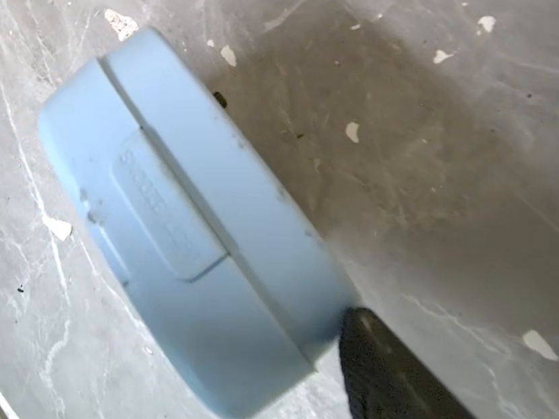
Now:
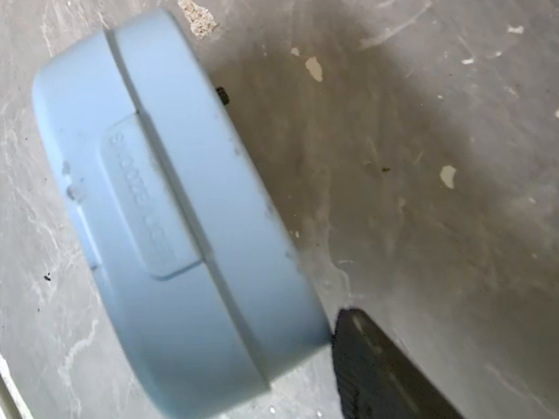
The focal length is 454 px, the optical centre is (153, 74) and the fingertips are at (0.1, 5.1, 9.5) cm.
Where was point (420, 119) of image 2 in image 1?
[323, 85]
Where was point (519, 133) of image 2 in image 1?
[406, 83]
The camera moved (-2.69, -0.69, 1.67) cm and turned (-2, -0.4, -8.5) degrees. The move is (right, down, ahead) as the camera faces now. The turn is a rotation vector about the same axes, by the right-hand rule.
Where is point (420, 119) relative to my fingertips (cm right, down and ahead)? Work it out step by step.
Match in image 1: (323, 85)
Lens distortion: small
With the camera's turn undone = (323, 85) rotated by (2, 0.4, 8.5) degrees = (324, 94)
Disparity in x = 324 - 420 = -96 px
Pixels from centre = 324 - 153 = 171 px
Depth = (focal length · move right - pixels from centre · move ahead) / disparity = (454 · (-2.69) - 171 · 1.67) / (-96) = (-1221.26 - 285.57) / (-96) = -1506.83 / (-96) = 15.7 cm
Right of the camera = (x - centre x) · depth / focal length = (420 - 153) · 15.7 / 454 = 9.2 cm
Down from the camera = (y - centre y) · depth / focal length = (119 - 74) · 15.7 / 454 = 1.6 cm
From the fingertips = (right, down, depth) - fingertips = (9.2, 1.6, 15.7) - (0.1, 5.1, 9.5) = (9.1, -3.5, 6.2) cm
Between the fingers? no
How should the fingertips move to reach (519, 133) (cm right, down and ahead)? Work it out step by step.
Match in image 1: (406, 83)
Lens distortion: small
With the camera's turn undone = (406, 83) rotated by (2, 0.4, 8.5) degrees = (407, 105)
Disparity in x = 407 - 519 = -112 px
Pixels from centre = 407 - 153 = 254 px
Depth = (focal length · move right - pixels from centre · move ahead) / disparity = (454 · (-2.69) - 254 · 1.67) / (-112) = (-1221.26 - 424.18) / (-112) = -1645.44 / (-112) = 14.7 cm
Right of the camera = (x - centre x) · depth / focal length = (519 - 153) · 14.7 / 454 = 11.9 cm
Down from the camera = (y - centre y) · depth / focal length = (133 - 74) · 14.7 / 454 = 1.9 cm
From the fingertips = (right, down, depth) - fingertips = (11.9, 1.9, 14.7) - (0.1, 5.1, 9.5) = (11.8, -3.2, 5.2) cm
Between the fingers? no
